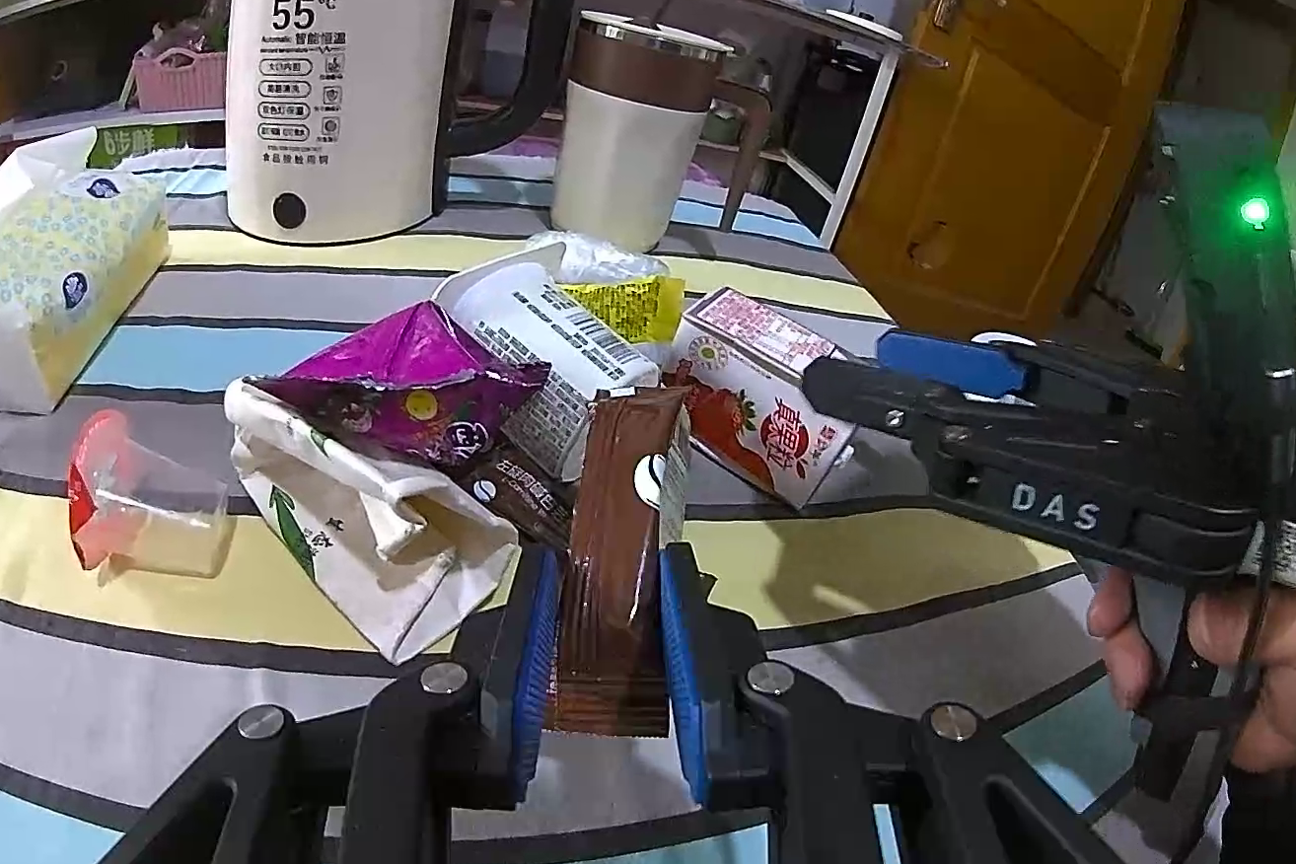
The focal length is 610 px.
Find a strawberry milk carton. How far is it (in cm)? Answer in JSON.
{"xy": [741, 356], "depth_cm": 21.0}
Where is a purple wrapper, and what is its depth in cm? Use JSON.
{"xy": [411, 383], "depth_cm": 14.7}
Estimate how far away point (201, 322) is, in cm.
22.8
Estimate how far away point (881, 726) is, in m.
0.067
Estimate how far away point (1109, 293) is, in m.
2.366
